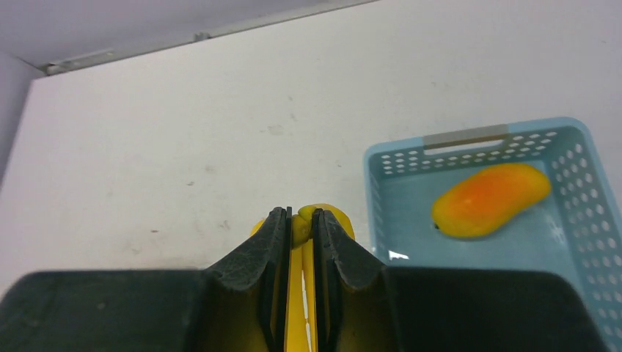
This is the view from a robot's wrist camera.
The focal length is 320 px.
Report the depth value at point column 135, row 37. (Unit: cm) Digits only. 64.1
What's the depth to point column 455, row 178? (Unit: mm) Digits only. 388
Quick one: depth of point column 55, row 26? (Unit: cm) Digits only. 61.5
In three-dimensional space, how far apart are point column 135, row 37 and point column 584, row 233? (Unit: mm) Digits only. 782
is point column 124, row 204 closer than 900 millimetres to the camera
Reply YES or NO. YES
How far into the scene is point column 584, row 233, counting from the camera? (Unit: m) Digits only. 0.306
